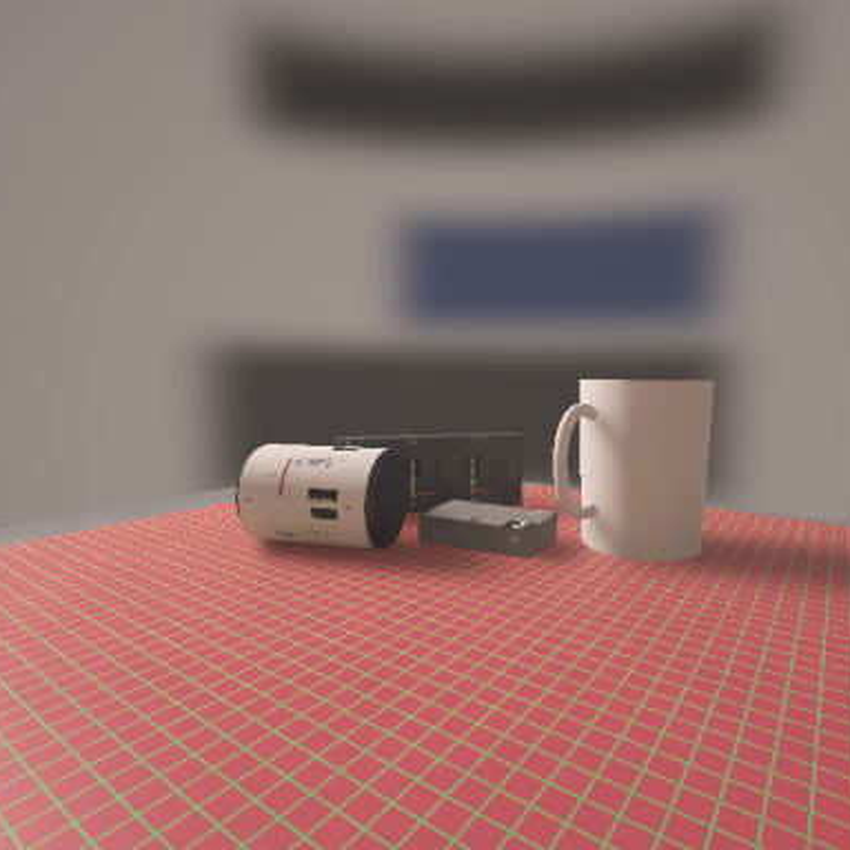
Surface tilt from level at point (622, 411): 89 deg
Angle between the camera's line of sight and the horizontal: 5 deg
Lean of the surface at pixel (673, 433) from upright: 2 deg
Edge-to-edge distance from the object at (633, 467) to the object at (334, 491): 12 centimeters
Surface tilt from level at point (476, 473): 90 deg
